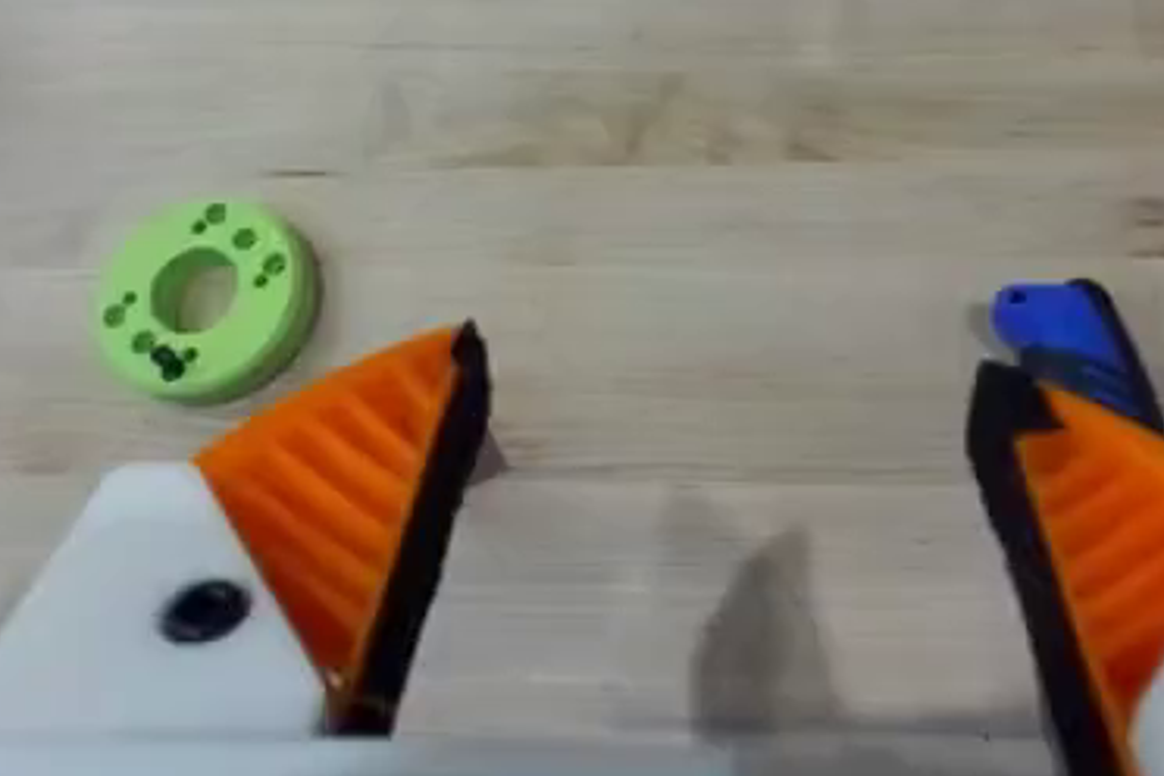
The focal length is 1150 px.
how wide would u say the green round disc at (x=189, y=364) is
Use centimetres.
9.1
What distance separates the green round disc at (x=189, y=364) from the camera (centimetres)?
46.0
